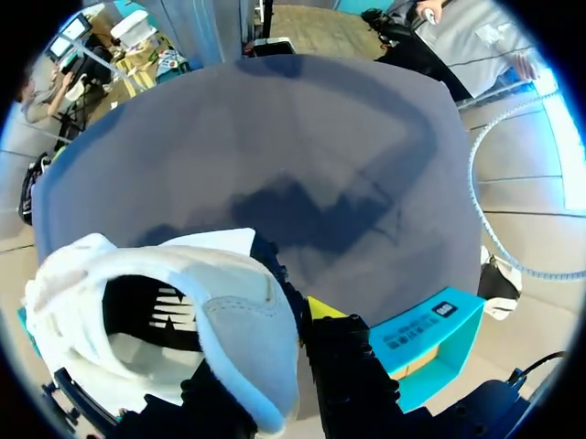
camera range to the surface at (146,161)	29 cm.
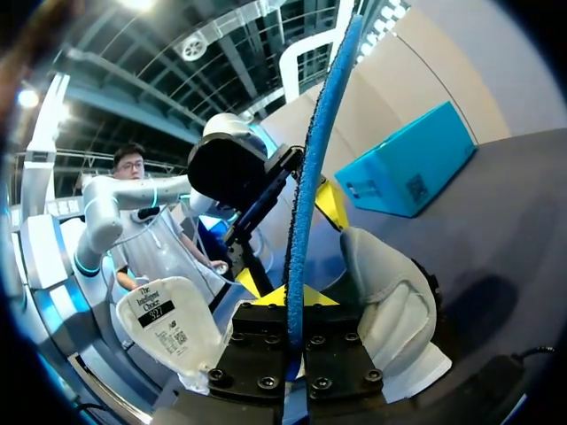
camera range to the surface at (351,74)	175 cm.
